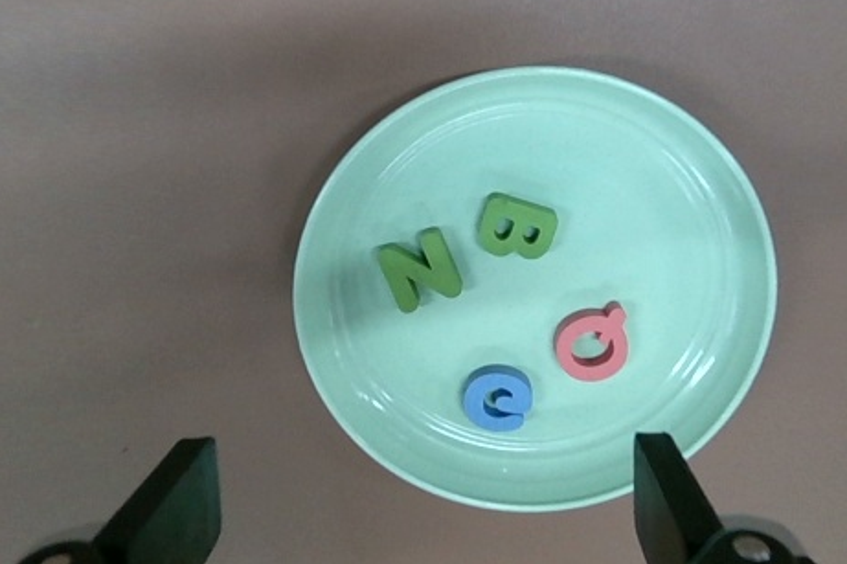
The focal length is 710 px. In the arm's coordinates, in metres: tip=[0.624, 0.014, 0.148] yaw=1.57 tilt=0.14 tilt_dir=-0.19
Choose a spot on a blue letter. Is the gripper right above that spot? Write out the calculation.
Blue letter: at (500, 395)
Spot straight below the gripper: (452, 240)
Offset right in the image ≈ 0.021 m
Offset up in the image ≈ -0.072 m
Image right, in the arm's axes = (cos(yaw), sin(yaw)) = (cos(1.57), sin(1.57)) = (0.001, 1.000)
Image up, in the arm's axes = (-sin(yaw), cos(yaw)) = (-1.000, 0.001)
Move = offset right · image right + offset up · image up = 0.021 · (0.001, 1.000) + (-0.072) · (-1.000, 0.001) = (0.072, 0.021) m
Target = tip + move = (0.624, 0.014) + (0.072, 0.021) = (0.696, 0.035) m
Distance to move = √(0.072² + 0.021²) = 0.075 m
Lined up (within 0.02 m)? 0.075 ≥ 0.02, so no
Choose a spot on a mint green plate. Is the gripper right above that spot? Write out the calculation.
Mint green plate: at (688, 203)
Spot straight below the gripper: (452, 240)
Offset right in the image ≈ 0.100 m
Offset up in the image ≈ 0.017 m
Image right, in the arm's axes = (cos(yaw), sin(yaw)) = (cos(1.57), sin(1.57)) = (0.001, 1.000)
Image up, in the arm's axes = (-sin(yaw), cos(yaw)) = (-1.000, 0.001)
Move = offset right · image right + offset up · image up = 0.100 · (0.001, 1.000) + 0.017 · (-1.000, 0.001) = (-0.017, 0.100) m
Target = tip + move = (0.624, 0.014) + (-0.017, 0.100) = (0.607, 0.114) m
Distance to move = √((-0.017)² + 0.100²) = 0.101 m
Lined up (within 0.02 m)? 0.101 ≥ 0.02, so no
